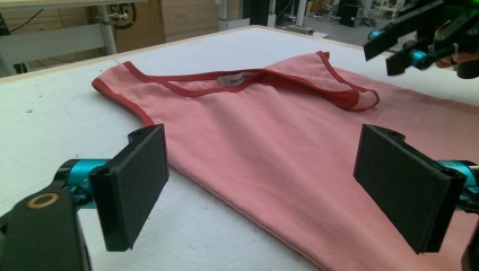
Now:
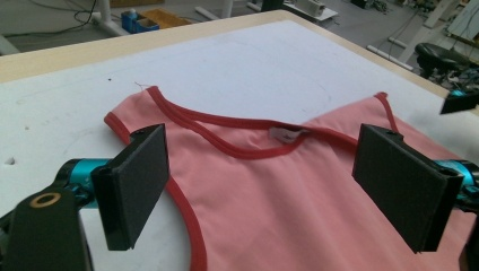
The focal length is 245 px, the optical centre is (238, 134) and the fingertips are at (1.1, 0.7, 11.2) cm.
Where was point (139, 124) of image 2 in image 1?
[118, 85]
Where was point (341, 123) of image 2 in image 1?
[278, 67]
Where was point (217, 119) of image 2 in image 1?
[176, 77]
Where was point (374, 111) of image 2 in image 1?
[310, 60]
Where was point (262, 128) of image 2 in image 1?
[212, 78]
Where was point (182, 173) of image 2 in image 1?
[148, 106]
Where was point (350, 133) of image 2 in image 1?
[286, 72]
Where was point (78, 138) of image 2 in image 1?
[75, 98]
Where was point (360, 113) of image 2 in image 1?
[296, 61]
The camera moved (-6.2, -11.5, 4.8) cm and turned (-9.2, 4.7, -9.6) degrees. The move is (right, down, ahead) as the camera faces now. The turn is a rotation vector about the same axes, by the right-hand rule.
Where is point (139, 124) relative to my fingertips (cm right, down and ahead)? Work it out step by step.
Same point in image 1: (118, 85)
Lens distortion: small
Without the rotation = (118, 85) rotated by (9.2, -4.7, 9.6) degrees = (99, 16)
Shift in y = 16 - 124 = -108 px
Pixels from centre = 16 - 134 = -118 px
Depth = (focal length * move down - pixels from centre * move ahead) / shift = (245 * (-11.5) - (-118) * 4.8) / (-108) = (-2817.5 - (-566.4)) / (-108) = -2251.1 / (-108) = 20.8 cm
Right of the camera = (x - centre x) * depth / focal length = (139 - 238) * 20.8 / 245 = -8.4 cm
Down from the camera = (y - centre y) * depth / focal length = (124 - 134) * 20.8 / 245 = -0.8 cm
From the fingertips = (right, down, depth) - fingertips = (-8.4, -0.8, 20.8) - (1.1, 0.7, 11.2) = (-9.5, -1.5, 9.6) cm
Between the fingers? no
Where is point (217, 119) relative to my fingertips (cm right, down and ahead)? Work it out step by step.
Same point in image 1: (176, 77)
Lens distortion: small
Without the rotation = (176, 77) rotated by (9.2, -4.7, 9.6) degrees = (165, 19)
Shift in y = 19 - 119 = -100 px
Pixels from centre = 19 - 134 = -115 px
Depth = (focal length * move down - pixels from centre * move ahead) / shift = (245 * (-11.5) - (-115) * 4.8) / (-100) = (-2817.5 - (-552)) / (-100) = -2265.5 / (-100) = 22.7 cm
Right of the camera = (x - centre x) * depth / focal length = (217 - 238) * 22.7 / 245 = -1.9 cm
Down from the camera = (y - centre y) * depth / focal length = (119 - 134) * 22.7 / 245 = -1.4 cm
From the fingertips = (right, down, depth) - fingertips = (-1.9, -1.4, 22.7) - (1.1, 0.7, 11.2) = (-3.0, -2.1, 11.5) cm
Between the fingers? no
